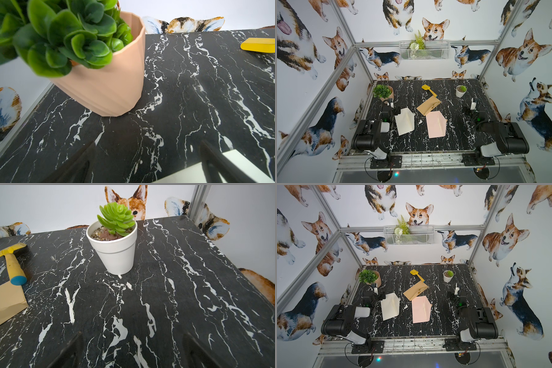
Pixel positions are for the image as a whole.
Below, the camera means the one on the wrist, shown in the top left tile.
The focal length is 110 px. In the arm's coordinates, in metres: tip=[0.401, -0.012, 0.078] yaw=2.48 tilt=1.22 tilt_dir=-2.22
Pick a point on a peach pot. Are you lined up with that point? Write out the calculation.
Peach pot: at (106, 75)
Spot straight below the gripper: (151, 161)
Gap right in the picture: about -0.039 m
Gap up in the picture: about 0.050 m
Picture right, in the arm's axes = (cos(yaw), sin(yaw)) = (cos(2.48), sin(2.48)) = (-0.789, 0.614)
Picture up, in the arm's axes = (-sin(yaw), cos(yaw)) = (-0.614, -0.789)
Move = gap right * picture right + gap up * picture up = -0.039 * (-0.789, 0.614) + 0.050 * (-0.614, -0.789) = (0.000, -0.063) m
Target = tip + move = (0.401, -0.012) + (0.000, -0.063) = (0.401, -0.075) m
Distance to move = sqrt(0.000^2 + (-0.063)^2) = 0.063 m
Lined up (within 0.02 m)? 0.063 >= 0.02, so no
